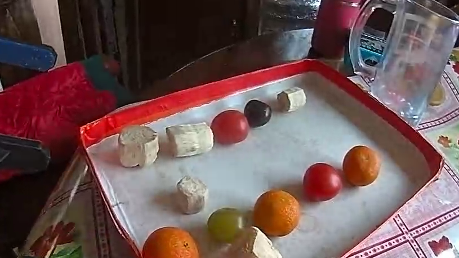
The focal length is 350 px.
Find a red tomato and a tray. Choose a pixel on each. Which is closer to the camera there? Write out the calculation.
Red tomato: at (323, 182), depth ≈ 25.8 cm
Tray: at (339, 116), depth ≈ 35.3 cm
Depths: 25.8 < 35.3
Closer: red tomato
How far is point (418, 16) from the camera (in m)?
0.274
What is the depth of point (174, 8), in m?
1.192
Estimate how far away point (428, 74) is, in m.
0.301
